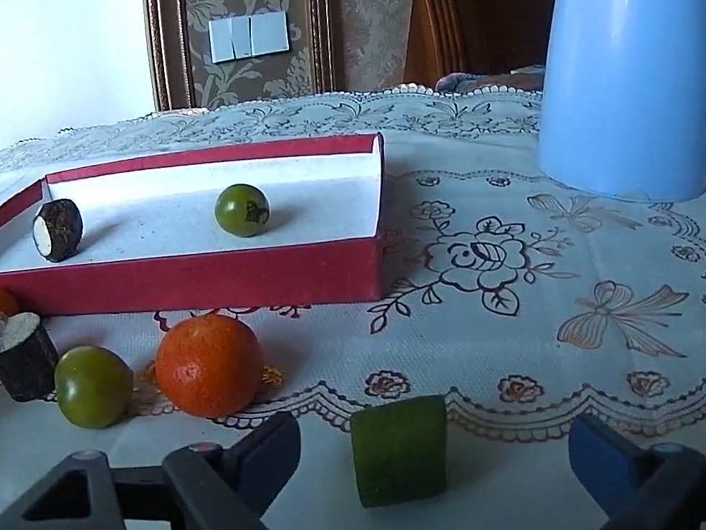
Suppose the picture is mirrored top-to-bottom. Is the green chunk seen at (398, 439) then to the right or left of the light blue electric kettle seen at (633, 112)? left
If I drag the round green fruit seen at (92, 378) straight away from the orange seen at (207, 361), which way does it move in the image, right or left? left
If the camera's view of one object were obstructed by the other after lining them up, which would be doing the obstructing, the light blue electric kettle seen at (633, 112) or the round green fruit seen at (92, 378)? the round green fruit
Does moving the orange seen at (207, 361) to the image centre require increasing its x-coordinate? yes
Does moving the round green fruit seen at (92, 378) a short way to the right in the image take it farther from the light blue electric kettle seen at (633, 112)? no
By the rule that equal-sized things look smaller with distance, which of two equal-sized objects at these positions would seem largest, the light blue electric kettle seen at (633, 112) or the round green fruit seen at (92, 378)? the round green fruit
